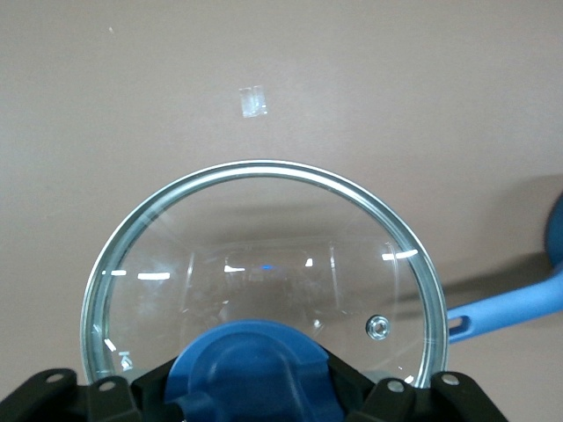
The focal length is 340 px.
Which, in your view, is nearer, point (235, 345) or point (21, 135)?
point (235, 345)

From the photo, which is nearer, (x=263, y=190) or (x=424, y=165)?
(x=263, y=190)

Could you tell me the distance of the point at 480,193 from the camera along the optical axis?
0.369m

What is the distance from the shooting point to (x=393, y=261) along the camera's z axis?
0.302 meters

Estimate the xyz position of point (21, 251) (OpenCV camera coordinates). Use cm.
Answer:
(-28.8, 4.0, 37.1)

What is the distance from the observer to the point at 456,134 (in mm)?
361

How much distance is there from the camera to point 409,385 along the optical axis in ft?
0.346

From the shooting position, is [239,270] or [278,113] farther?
[239,270]

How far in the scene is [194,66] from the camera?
0.349 m

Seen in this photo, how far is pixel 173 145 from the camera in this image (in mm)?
359

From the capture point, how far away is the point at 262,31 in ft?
1.135

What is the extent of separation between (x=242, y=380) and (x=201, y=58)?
328 millimetres

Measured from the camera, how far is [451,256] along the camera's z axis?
14.83 inches

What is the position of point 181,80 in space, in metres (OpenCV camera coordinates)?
(-0.106, -0.139, 0.351)

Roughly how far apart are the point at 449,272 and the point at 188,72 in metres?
0.355

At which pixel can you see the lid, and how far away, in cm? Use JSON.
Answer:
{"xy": [264, 246], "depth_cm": 33.8}

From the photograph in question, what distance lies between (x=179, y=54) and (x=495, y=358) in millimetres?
486

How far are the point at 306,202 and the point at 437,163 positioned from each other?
15.1cm
